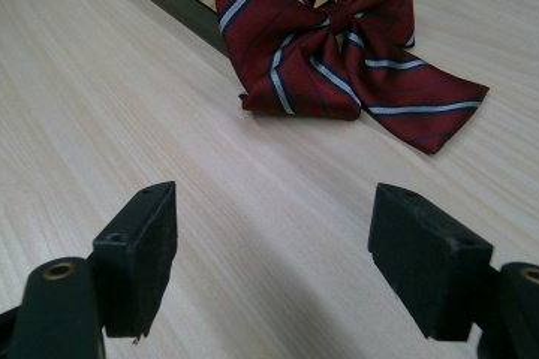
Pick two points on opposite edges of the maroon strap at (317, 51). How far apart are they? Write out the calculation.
True size ≈ 15.3 cm
Opposite edges: (220, 28), (485, 93)
Size in pixels = √((485 - 220)² + (93 - 28)²) = 273 px
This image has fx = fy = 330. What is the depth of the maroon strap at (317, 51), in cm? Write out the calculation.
Depth = focal length × true size / size in pixels = 330 × 15.3 / 273 = 18.5 cm
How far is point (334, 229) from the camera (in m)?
0.159
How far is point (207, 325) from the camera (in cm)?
14.2
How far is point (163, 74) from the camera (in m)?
0.219
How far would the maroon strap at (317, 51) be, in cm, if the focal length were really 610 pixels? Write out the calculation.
Depth = focal length × true size / size in pixels = 610 × 15.3 / 273 = 34.2 cm
